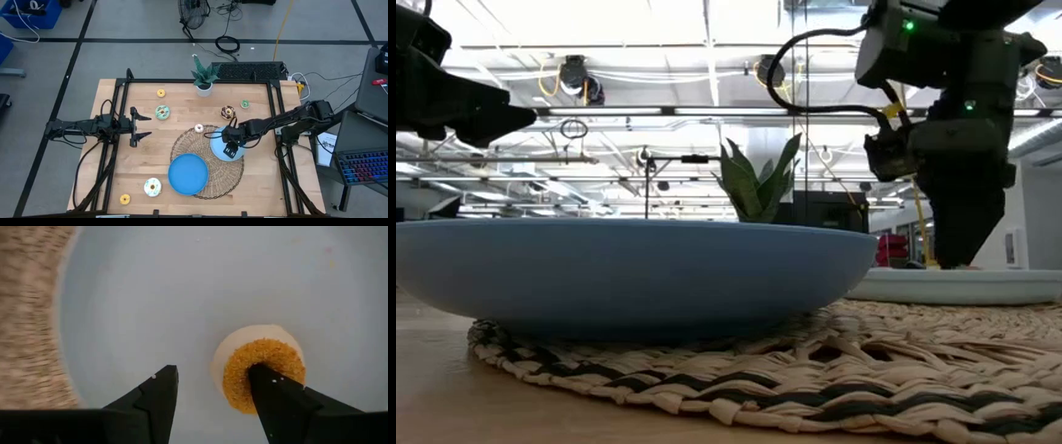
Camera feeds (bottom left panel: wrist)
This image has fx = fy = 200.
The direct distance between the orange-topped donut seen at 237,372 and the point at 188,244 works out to 3.0 inches.
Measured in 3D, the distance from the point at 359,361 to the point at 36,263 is 8.0 inches.
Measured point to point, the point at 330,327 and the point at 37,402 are 8.2 inches apart.
